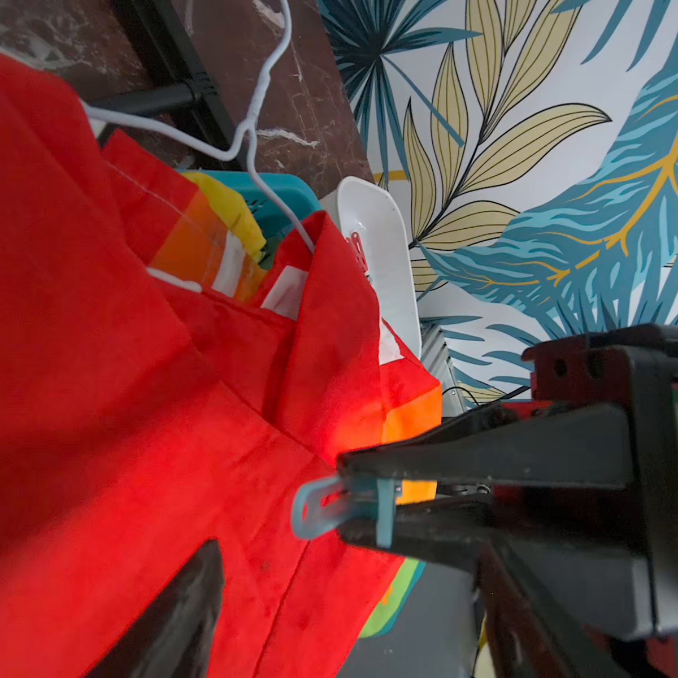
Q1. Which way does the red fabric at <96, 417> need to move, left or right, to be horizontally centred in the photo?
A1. right

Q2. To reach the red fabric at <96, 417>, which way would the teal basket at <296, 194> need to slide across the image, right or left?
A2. left

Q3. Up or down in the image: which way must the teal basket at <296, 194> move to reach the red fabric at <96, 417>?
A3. down

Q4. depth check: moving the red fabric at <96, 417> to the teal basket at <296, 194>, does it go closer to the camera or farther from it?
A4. farther

